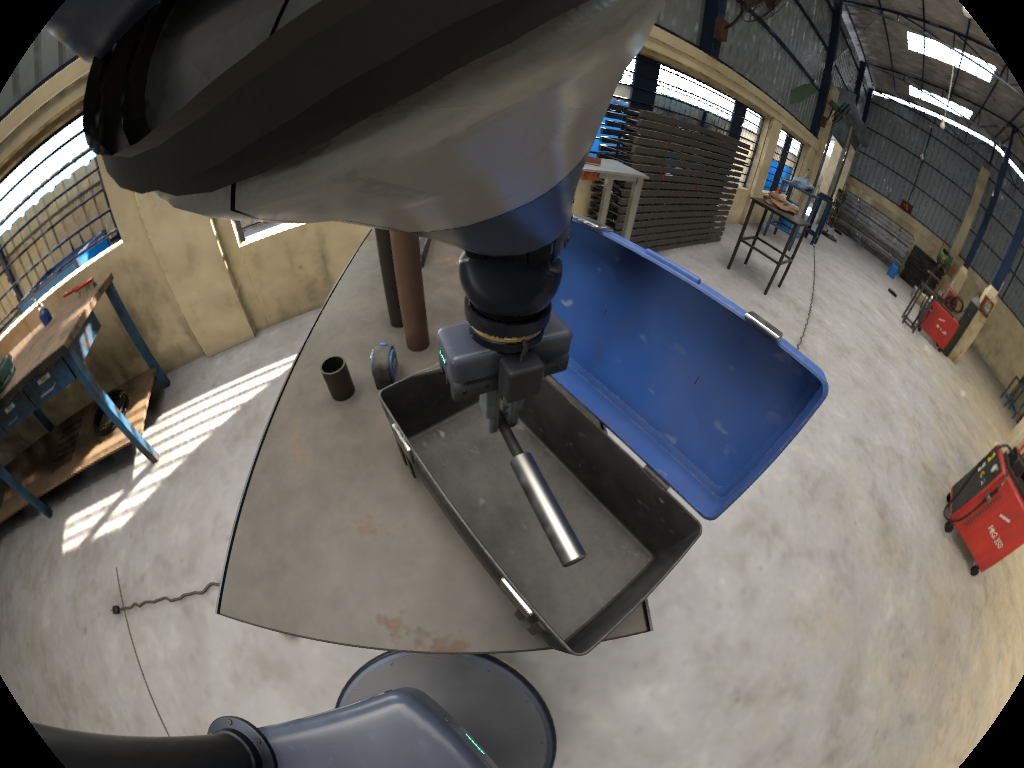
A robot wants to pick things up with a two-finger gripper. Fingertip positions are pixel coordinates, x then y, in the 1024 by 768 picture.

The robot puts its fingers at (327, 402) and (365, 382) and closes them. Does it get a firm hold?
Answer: No

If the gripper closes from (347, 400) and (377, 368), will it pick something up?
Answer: No

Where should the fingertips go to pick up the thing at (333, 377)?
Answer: [[322, 392], [358, 372]]

